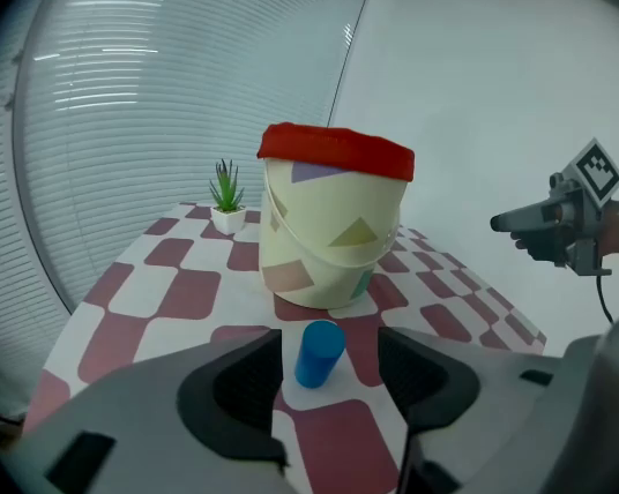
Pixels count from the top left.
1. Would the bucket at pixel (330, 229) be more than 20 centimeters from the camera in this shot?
no
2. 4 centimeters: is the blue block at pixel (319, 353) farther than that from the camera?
yes
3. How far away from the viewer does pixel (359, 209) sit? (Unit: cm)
14.9 centimeters
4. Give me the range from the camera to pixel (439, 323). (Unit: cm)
20.6 centimeters
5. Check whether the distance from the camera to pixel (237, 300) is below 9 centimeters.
no
